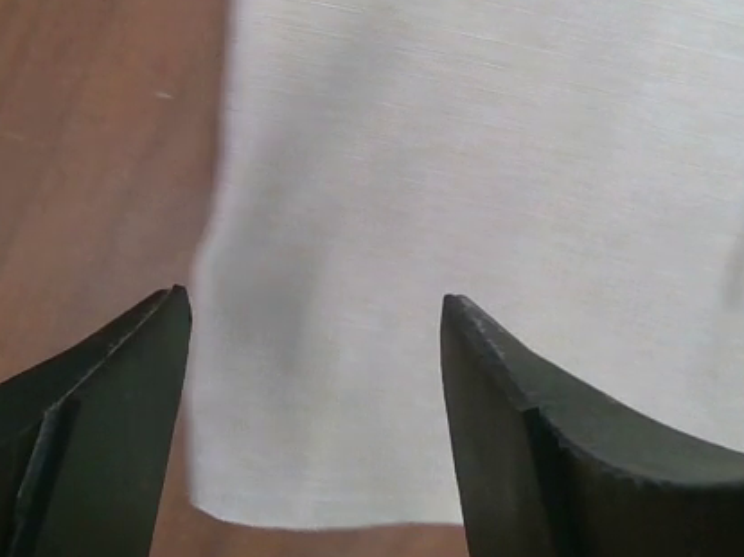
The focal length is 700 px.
Query: Which way should I jog the tool to line it up with the cloth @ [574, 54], left or right?
Result: Right.
Query: From the fingertips, how far forward (along the gripper axis) is the cloth?
Result: About 9.4 cm.
